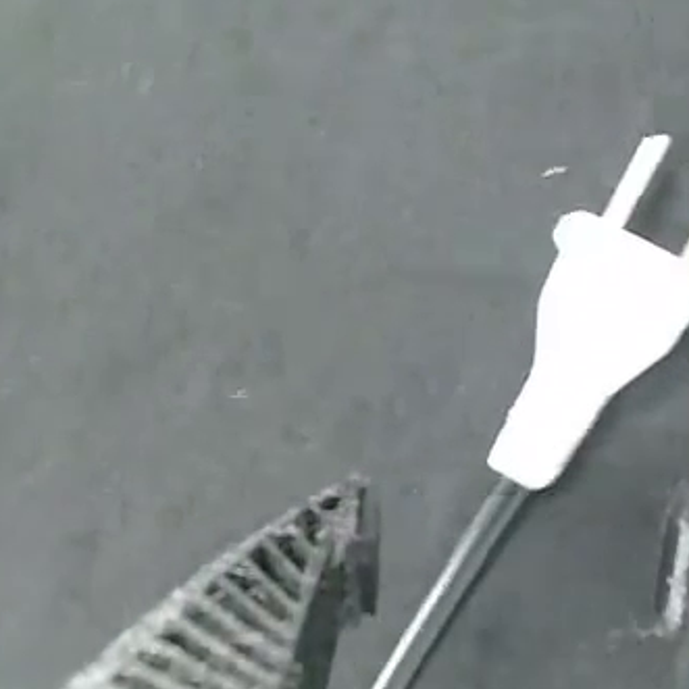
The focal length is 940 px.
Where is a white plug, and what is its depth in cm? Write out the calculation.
Location: (623, 296)
Endpoints: (554, 260), (659, 358)
Size in pixels = √((659 − 554)² + (358 − 260)²) = 144 px
True size ≈ 2.3 cm
Distance from the camera = focal length × true size ÷ size in pixels = 940 × 2.3 ÷ 144 = 15.0 cm
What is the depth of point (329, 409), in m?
0.157
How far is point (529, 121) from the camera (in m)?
0.152
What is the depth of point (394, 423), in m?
0.155
